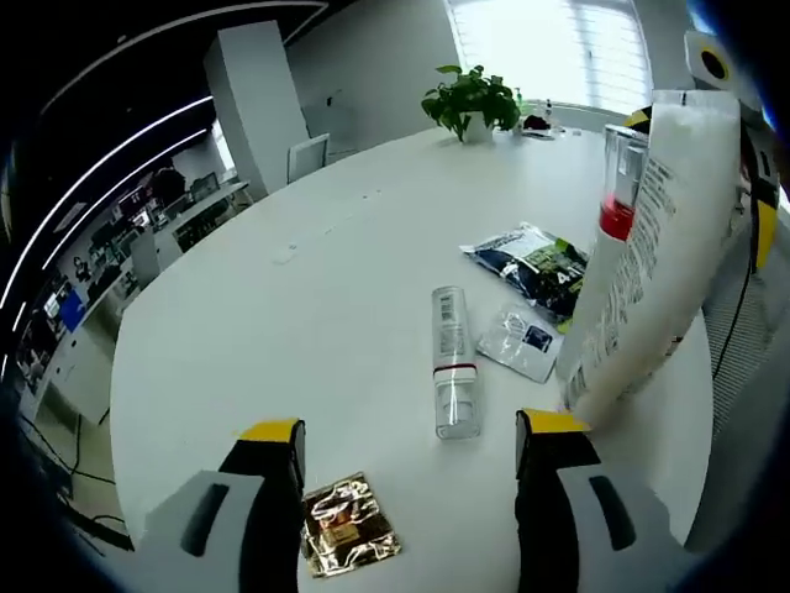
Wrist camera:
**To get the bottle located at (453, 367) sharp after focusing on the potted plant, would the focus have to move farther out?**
No.

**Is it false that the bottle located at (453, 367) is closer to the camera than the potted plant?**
No.

